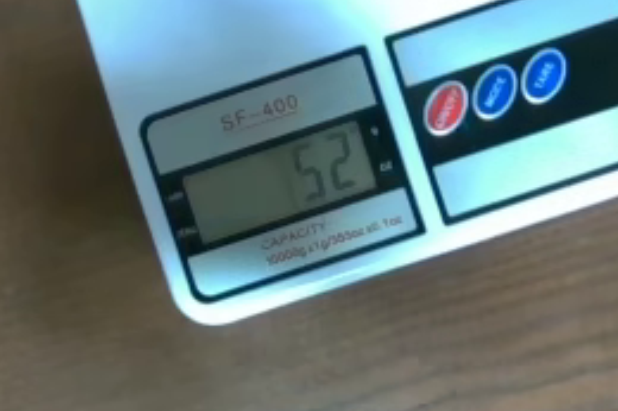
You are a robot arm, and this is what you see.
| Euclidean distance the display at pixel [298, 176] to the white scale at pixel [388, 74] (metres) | 0.038 |
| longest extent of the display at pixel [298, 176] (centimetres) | 5.1 |
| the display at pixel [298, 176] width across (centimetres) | 2.0 |
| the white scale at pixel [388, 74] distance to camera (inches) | 8.5 |
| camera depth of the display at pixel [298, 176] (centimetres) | 21.7 |
